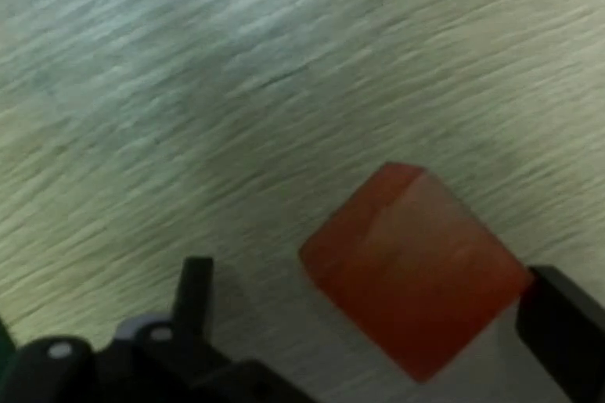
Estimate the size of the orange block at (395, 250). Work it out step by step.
Actual span ~ 4.9 cm
Endpoints: (347, 202), (478, 333)
Span in the image = sqrt((478 - 347)**2 + (333 - 202)**2) = 185 px
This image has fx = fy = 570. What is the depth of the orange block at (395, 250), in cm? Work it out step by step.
Depth = focal length * actual span / span in the image = 570 * 4.9 / 185 = 15.1 cm
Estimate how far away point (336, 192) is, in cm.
17.3
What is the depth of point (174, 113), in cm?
16.9
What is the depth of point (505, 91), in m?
0.17
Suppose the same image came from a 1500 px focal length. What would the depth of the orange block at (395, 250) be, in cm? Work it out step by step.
Depth = focal length * actual span / span in the image = 1500 * 4.9 / 185 = 39.7 cm
